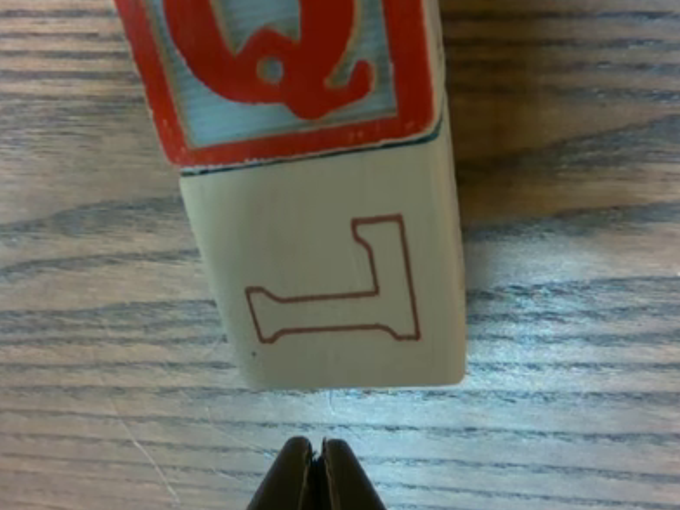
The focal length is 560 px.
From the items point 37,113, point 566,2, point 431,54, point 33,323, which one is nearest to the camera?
point 431,54

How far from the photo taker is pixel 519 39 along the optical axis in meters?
0.078

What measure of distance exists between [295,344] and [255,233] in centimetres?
1.6

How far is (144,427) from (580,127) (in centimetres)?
10.8

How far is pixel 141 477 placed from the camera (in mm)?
135

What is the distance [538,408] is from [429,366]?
0.148 feet

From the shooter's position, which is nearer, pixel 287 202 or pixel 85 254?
pixel 287 202

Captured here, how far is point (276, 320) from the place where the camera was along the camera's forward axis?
7.0 cm

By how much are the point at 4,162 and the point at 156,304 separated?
0.039m

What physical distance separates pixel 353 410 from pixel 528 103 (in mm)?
66

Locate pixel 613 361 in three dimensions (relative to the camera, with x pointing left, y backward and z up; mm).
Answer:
(-47, -98, -18)

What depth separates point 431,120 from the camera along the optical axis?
55 millimetres

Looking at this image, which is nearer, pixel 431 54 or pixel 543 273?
pixel 431 54

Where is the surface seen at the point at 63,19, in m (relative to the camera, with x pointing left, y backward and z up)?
(0.044, -0.088, 0.038)

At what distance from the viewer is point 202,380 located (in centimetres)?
11.7

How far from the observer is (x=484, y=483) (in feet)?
0.378

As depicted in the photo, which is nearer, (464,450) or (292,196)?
(292,196)

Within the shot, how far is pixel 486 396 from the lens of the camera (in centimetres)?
10.6

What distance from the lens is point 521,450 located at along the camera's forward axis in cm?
11.0

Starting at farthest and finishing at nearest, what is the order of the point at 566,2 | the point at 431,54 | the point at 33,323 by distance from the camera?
the point at 33,323 → the point at 566,2 → the point at 431,54

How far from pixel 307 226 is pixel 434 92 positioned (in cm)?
2.0

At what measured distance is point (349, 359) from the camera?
71 millimetres

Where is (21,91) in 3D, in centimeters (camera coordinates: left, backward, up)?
(5.5, -9.5, 2.8)
